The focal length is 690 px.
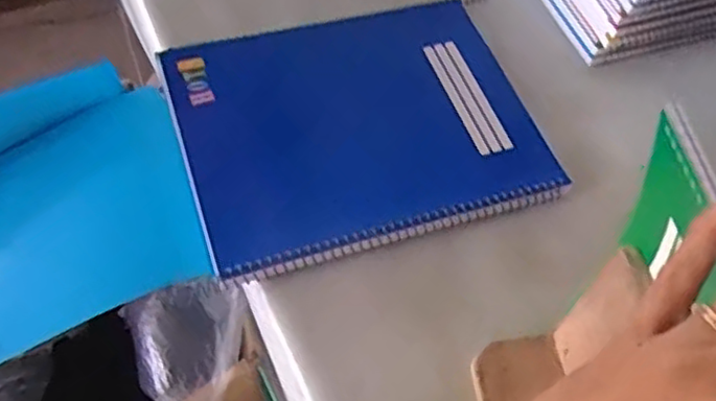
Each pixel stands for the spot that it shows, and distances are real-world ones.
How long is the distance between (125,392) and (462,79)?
0.379m

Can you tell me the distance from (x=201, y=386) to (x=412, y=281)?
17.3 centimetres

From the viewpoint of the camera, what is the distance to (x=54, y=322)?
48.4 centimetres

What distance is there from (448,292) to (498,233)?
0.199 feet

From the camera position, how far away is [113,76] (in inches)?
23.58

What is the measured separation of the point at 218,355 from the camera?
48.5 cm

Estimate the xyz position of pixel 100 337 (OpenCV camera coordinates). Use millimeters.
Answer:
(-213, 114, 572)

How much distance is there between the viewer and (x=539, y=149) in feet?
1.598

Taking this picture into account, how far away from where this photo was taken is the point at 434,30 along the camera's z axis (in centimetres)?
54.2

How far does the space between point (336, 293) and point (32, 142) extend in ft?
1.102

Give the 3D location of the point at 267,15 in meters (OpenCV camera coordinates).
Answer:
(-0.084, -0.171, 0.639)

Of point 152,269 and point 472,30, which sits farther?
point 472,30

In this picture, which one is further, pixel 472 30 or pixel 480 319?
pixel 472 30

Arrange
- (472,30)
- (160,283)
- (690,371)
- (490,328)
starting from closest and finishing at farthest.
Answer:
(690,371)
(490,328)
(160,283)
(472,30)

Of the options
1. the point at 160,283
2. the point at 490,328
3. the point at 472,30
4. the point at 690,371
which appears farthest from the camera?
the point at 472,30

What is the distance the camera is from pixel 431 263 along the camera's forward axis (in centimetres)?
43.8

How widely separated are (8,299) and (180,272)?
4.83 inches

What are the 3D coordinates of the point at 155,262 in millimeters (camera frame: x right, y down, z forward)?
(-146, 45, 498)

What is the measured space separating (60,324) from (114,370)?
11.0 centimetres

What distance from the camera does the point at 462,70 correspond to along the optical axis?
53.0cm

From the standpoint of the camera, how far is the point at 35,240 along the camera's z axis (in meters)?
0.519

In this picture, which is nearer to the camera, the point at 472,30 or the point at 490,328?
the point at 490,328

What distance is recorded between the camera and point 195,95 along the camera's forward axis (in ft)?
1.635
